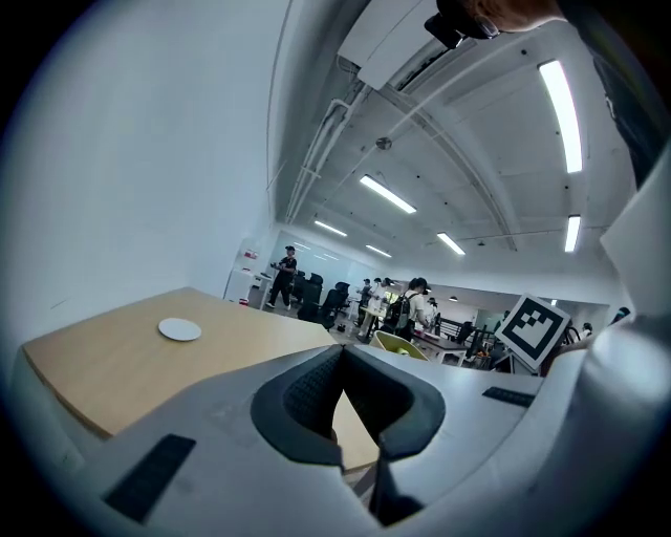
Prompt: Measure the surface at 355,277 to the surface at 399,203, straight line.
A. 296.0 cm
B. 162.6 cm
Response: A

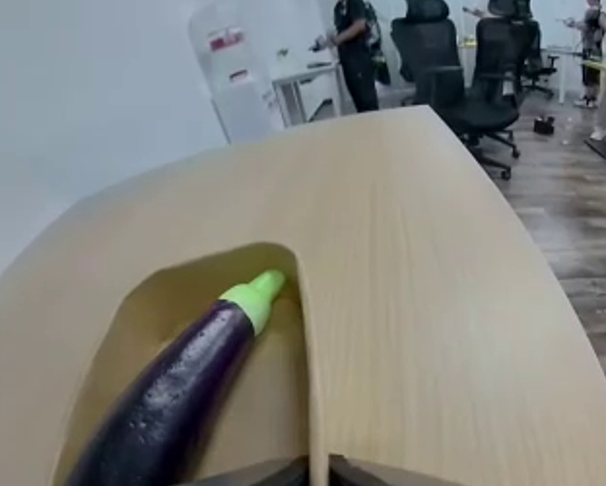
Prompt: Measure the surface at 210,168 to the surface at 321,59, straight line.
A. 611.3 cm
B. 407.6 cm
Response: B

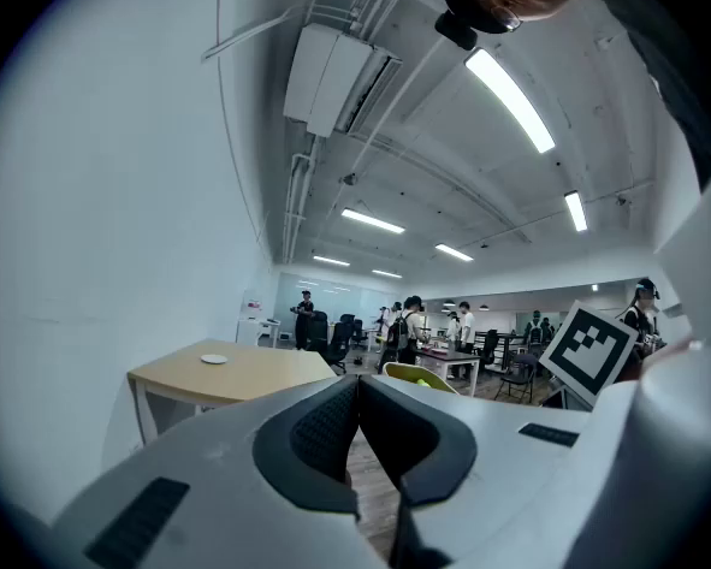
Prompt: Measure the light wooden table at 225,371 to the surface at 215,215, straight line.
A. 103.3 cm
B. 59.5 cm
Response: A

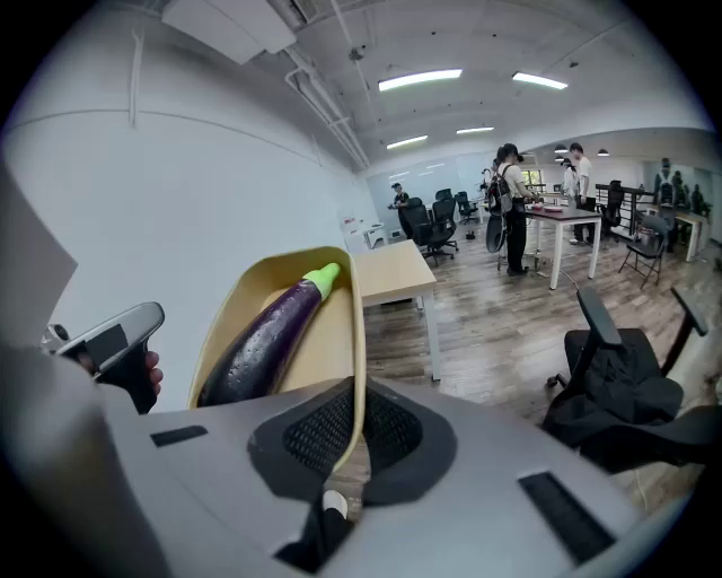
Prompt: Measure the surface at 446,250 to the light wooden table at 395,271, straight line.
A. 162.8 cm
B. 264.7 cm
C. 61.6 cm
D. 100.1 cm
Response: B

